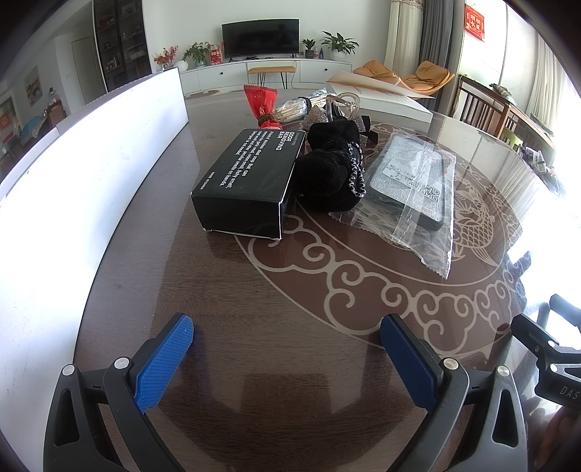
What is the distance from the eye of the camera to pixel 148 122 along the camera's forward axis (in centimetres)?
18.8

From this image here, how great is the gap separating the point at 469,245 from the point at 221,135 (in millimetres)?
300

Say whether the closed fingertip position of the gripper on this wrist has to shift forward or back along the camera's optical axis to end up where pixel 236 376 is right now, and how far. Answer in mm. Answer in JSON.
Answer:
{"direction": "back", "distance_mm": 32}

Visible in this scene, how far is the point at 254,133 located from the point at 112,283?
0.17 metres

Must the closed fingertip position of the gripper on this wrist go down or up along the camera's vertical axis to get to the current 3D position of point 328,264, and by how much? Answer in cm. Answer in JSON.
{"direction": "up", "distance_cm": 2.7}

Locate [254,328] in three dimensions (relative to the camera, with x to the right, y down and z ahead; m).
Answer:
(-0.016, 0.041, 0.114)

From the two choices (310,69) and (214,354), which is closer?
(214,354)

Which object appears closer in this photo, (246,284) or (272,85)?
(246,284)

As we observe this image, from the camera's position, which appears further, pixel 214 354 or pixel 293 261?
pixel 293 261

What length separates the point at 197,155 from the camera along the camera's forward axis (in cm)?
22.1

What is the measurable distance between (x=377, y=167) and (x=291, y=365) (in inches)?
7.05

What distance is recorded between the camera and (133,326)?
111 mm

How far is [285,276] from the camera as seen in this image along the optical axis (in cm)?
13.3

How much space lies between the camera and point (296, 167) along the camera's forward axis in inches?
5.48

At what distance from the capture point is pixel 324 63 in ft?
6.12

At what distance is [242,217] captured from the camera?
134 millimetres

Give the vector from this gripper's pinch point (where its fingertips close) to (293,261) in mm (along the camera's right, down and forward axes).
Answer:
(6, -29, 8)

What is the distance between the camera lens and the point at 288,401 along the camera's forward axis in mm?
91

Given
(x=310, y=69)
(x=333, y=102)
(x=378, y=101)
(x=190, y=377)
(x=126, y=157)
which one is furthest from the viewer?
(x=310, y=69)

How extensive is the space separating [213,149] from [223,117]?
0.12 meters

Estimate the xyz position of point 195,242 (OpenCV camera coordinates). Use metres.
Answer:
(-0.063, -0.007, 0.149)

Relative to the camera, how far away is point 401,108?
316 millimetres

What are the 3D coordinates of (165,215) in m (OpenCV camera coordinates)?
(-0.100, -0.031, 0.166)

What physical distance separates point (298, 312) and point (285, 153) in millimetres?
109

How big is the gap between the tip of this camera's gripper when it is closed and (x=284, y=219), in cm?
5.6

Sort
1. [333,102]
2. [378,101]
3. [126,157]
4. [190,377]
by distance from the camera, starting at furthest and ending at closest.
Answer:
1. [378,101]
2. [333,102]
3. [126,157]
4. [190,377]

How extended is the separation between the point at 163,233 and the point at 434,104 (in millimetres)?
2848
